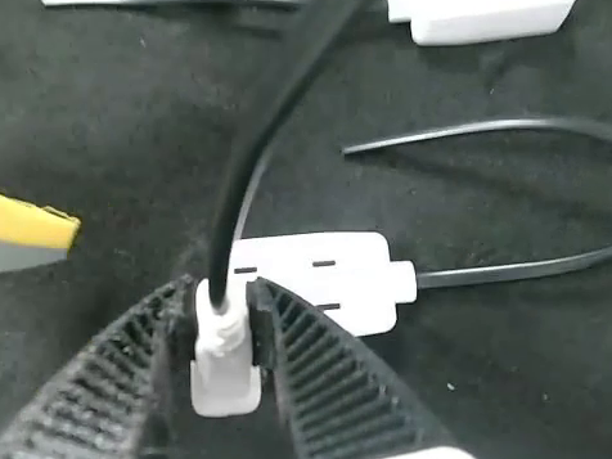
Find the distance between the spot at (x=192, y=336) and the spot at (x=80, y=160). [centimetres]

10.7 centimetres

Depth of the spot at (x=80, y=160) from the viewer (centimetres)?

19.9 centimetres

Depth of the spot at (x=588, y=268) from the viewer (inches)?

6.8 inches

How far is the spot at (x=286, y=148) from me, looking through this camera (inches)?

7.6 inches

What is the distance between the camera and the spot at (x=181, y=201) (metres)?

0.191 metres

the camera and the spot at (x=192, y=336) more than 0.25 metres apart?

no

